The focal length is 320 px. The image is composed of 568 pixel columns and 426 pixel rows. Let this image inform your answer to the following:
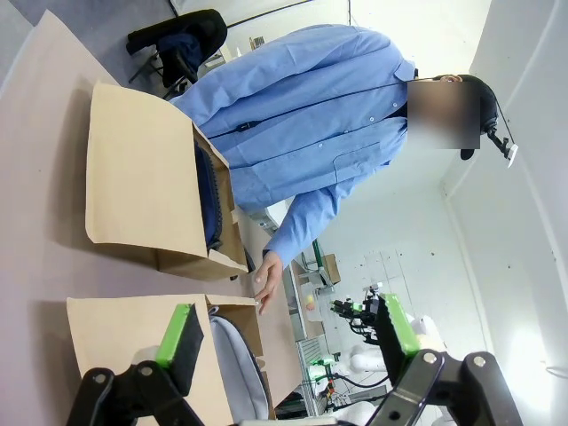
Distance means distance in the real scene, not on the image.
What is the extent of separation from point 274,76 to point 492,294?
12.854ft

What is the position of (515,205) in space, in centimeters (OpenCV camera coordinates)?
(239.2, -12.7, 273.4)

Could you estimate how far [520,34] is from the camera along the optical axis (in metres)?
1.944

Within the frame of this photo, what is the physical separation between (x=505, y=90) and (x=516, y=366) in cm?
301.3

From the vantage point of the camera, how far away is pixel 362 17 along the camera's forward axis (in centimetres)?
251.8

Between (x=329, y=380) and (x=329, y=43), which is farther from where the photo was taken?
(x=329, y=380)

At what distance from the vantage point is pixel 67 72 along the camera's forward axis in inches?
12.47

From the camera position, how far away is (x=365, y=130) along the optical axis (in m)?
0.783

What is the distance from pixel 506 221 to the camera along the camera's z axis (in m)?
2.927

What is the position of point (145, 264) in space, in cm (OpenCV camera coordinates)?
(-19.4, 6.6, 42.3)

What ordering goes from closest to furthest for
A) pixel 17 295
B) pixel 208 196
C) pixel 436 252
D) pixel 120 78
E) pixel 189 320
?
1. pixel 189 320
2. pixel 17 295
3. pixel 208 196
4. pixel 120 78
5. pixel 436 252

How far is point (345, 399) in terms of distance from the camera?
7.881 ft

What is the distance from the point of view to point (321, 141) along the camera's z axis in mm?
794

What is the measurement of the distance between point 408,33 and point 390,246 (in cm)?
262.8

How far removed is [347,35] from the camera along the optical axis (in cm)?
64.9

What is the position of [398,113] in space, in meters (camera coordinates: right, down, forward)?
(0.305, -0.277, 0.789)

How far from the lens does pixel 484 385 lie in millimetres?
73

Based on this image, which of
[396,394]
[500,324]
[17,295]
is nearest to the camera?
[396,394]

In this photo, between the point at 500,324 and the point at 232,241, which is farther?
the point at 500,324

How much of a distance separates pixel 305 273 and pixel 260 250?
147.7 centimetres

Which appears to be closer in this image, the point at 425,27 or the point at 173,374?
the point at 173,374

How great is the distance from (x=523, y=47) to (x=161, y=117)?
10.096 ft

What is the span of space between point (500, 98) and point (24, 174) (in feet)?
11.749
